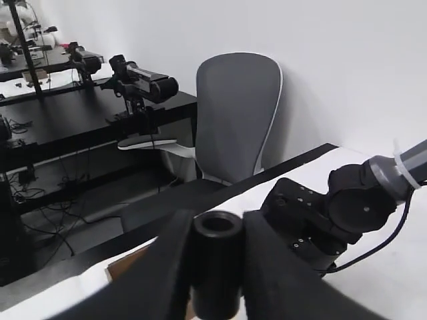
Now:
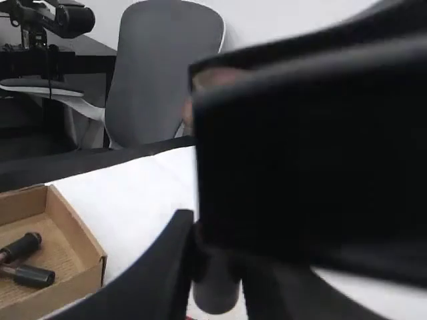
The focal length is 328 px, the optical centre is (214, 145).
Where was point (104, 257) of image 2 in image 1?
hidden
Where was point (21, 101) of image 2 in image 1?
hidden
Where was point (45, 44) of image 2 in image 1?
[143, 107]
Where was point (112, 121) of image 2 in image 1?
[202, 157]
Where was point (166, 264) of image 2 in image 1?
on the gripper
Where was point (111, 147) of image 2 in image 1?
[204, 178]
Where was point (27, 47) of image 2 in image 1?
[131, 113]
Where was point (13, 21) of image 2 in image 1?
[116, 93]
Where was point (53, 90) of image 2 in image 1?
[154, 142]
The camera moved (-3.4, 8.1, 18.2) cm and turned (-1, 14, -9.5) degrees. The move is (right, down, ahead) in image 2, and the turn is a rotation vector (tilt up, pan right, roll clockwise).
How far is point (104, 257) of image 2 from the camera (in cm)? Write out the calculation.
Same point in image 1: hidden, so can't triangulate
Estimated depth ≈ 33.1 cm
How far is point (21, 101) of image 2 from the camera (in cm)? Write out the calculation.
Same point in image 1: hidden, so can't triangulate
Estimated depth ≈ 226.1 cm
